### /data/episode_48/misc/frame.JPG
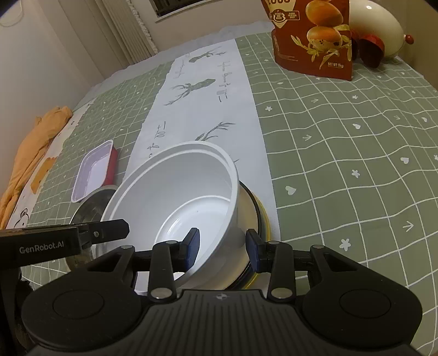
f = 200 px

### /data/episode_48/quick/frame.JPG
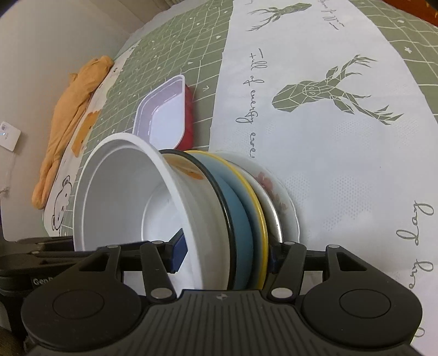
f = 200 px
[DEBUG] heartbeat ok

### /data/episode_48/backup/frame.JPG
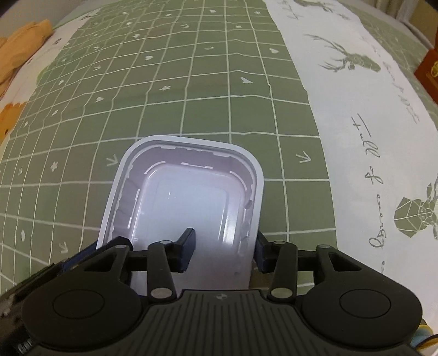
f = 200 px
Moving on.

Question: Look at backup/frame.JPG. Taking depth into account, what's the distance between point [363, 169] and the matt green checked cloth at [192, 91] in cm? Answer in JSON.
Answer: {"estimate_cm": 21.6}

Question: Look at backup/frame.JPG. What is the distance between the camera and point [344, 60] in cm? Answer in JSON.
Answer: {"estimate_cm": 25.4}

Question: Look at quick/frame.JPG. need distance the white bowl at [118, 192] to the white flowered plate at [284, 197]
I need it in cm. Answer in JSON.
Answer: {"estimate_cm": 15.0}

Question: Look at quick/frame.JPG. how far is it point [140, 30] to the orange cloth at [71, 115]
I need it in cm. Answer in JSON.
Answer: {"estimate_cm": 76.5}

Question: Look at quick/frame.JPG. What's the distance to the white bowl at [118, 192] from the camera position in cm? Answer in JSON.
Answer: {"estimate_cm": 15.4}

